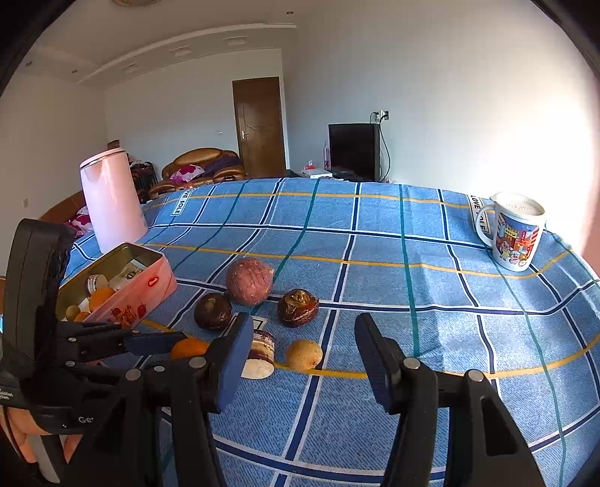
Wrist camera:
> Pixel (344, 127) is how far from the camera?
Roughly 166.9 cm from the viewpoint.
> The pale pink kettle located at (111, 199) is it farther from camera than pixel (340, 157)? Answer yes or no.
No.
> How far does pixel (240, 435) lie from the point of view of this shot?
11.8 cm.
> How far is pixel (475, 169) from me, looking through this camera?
Around 85.6 cm.
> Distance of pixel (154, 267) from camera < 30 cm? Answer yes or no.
Yes.
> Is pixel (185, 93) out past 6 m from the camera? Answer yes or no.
No.
